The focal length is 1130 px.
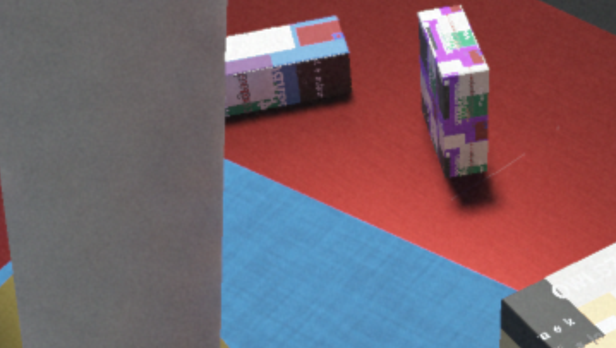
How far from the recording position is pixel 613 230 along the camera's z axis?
0.698 metres

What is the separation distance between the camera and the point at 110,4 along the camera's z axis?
1.083 feet

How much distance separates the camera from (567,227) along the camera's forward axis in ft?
2.310

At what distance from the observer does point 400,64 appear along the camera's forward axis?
842mm

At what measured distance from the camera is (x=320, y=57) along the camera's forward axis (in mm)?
797

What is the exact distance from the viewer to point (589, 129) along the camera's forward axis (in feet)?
2.519

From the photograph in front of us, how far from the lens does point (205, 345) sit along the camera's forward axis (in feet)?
1.447

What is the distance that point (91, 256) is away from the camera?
0.386m
